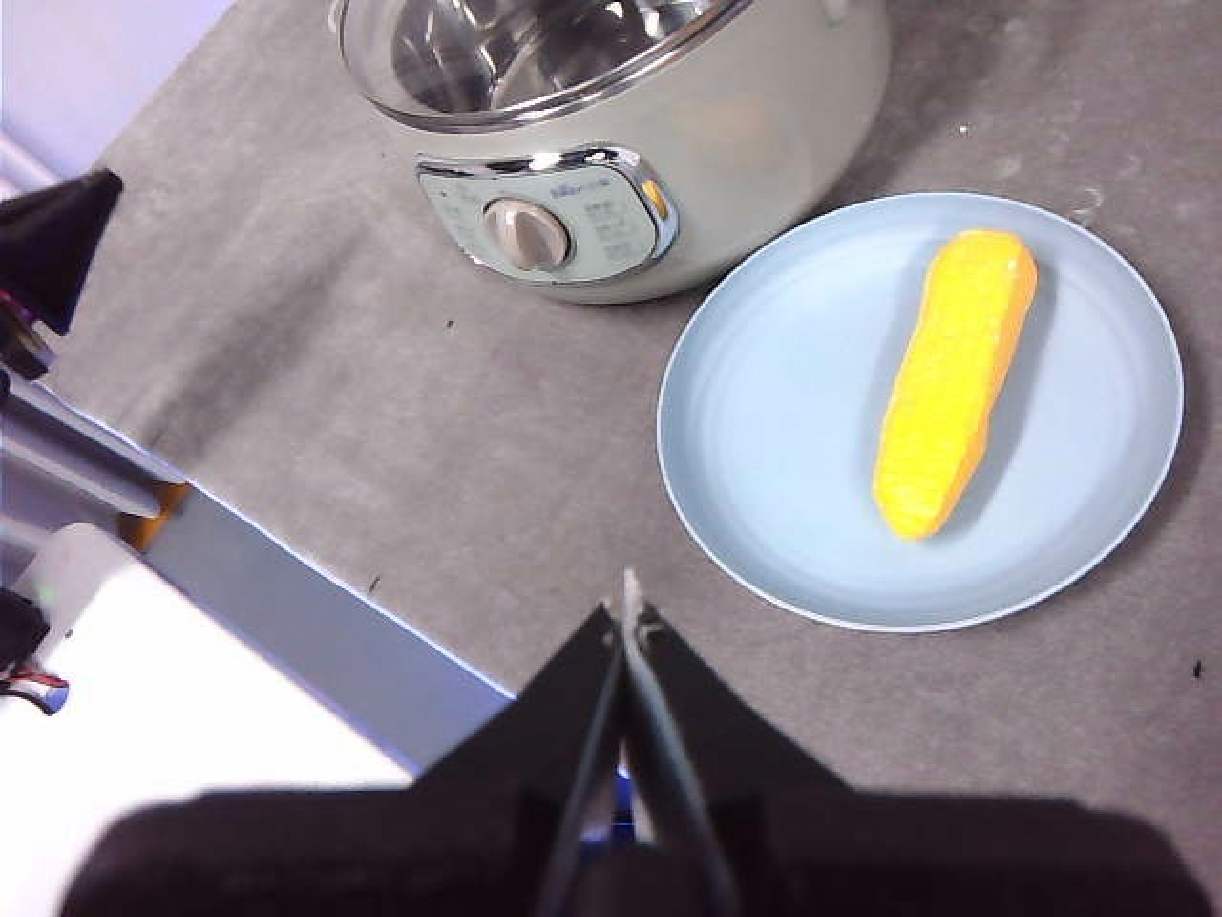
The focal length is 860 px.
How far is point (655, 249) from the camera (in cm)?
37.9
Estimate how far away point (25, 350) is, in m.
0.409
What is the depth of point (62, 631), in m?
0.491
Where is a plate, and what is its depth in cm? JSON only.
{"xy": [764, 457], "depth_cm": 37.4}
